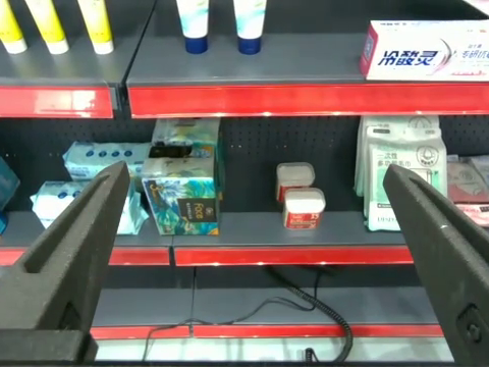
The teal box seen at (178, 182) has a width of 13.0 centimetres.
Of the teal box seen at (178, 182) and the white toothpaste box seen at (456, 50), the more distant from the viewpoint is the teal box.
